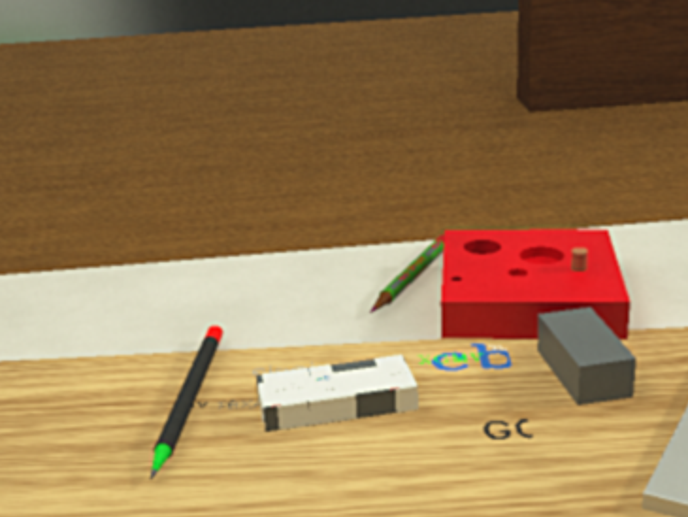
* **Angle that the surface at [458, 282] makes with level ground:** 1 deg
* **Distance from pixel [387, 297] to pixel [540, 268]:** 95 mm
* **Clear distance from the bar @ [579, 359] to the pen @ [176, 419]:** 182 mm
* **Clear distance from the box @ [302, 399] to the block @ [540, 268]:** 50 mm
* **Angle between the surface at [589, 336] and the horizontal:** 0 deg
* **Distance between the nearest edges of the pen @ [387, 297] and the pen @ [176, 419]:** 89 mm
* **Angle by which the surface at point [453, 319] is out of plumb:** 0 deg
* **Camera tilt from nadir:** 67 deg
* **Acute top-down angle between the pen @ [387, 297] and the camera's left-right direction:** 63 deg
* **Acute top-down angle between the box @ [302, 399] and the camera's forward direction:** 81 deg
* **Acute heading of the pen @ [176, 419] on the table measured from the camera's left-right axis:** 85 deg
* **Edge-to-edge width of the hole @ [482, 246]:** 24 mm
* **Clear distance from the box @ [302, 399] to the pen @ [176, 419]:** 32 mm
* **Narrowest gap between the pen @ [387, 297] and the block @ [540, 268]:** 7 mm
